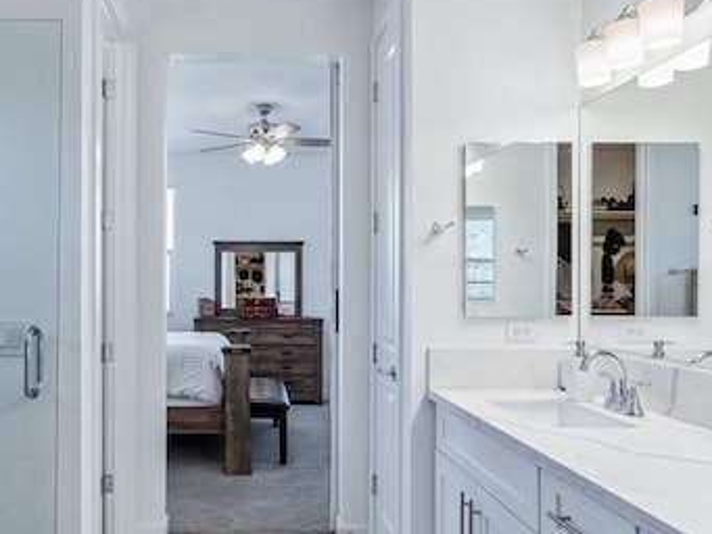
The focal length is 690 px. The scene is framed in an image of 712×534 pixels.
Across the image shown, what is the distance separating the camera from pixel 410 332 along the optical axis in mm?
2595

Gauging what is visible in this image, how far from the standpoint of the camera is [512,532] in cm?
191

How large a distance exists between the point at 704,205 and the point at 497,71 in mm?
866

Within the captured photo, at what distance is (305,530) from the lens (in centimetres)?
347

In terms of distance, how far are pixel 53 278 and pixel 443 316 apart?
1382mm

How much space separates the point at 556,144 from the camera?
2.70m

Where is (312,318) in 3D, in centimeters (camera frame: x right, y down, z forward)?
(-48, 54, 727)

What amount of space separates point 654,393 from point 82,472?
1799 mm

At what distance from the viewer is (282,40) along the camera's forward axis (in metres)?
3.37

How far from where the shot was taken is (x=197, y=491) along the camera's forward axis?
397cm

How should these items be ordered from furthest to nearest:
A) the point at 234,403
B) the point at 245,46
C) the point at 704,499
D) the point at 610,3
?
the point at 234,403 → the point at 245,46 → the point at 610,3 → the point at 704,499

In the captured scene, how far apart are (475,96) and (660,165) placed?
662 millimetres

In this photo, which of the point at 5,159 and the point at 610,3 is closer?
the point at 5,159

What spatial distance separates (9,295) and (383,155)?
1673 millimetres

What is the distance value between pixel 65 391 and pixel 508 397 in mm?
1474

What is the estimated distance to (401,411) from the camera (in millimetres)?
2670

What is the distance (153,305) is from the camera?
10.5ft

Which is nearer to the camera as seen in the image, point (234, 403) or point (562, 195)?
point (562, 195)

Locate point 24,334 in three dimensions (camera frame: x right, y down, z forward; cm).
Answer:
(-107, 22, 211)

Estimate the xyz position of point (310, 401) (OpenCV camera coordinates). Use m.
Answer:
(-0.49, 1.37, 7.05)

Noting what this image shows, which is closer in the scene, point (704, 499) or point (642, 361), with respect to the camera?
point (704, 499)

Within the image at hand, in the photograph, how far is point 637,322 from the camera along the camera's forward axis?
2.48 meters

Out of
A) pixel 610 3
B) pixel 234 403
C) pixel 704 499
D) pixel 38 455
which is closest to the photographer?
pixel 704 499
